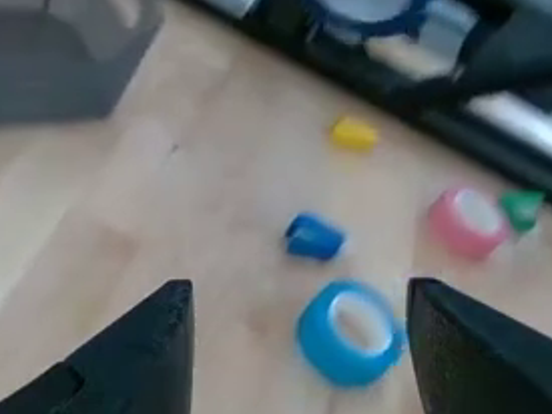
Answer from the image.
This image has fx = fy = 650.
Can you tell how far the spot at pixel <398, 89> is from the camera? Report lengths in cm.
62.0 cm
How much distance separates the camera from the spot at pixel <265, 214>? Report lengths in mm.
463 mm
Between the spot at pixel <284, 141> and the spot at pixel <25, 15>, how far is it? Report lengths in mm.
225 mm
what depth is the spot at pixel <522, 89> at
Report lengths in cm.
58.6 cm
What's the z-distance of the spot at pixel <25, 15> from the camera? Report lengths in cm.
48.5 cm
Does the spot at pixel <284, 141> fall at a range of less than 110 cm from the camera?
yes
